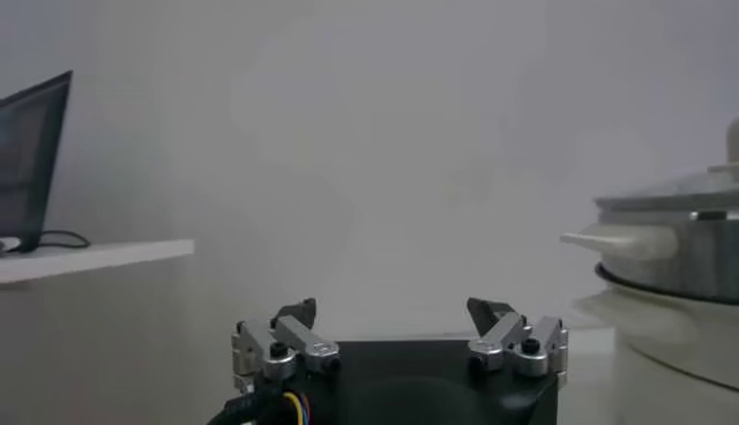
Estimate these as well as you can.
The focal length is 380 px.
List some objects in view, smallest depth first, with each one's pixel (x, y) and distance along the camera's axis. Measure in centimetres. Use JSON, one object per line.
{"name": "white electric cooking pot", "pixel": [669, 251], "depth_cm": 26.6}
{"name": "white wall shelf", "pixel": [43, 262], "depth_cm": 32.5}
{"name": "black monitor", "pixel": [31, 119], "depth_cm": 60.6}

